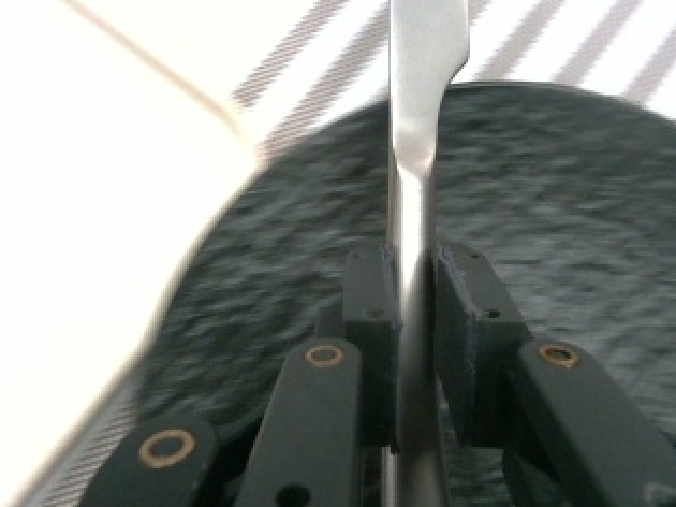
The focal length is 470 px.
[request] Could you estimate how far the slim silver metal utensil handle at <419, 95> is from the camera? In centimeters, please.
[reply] 9.8 cm
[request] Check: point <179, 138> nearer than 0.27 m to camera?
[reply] yes
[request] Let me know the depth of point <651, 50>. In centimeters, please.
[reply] 16.1 cm
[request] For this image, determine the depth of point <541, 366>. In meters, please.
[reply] 0.064 m
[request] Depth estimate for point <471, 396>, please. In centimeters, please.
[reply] 7.2 cm
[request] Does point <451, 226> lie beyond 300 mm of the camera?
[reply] no
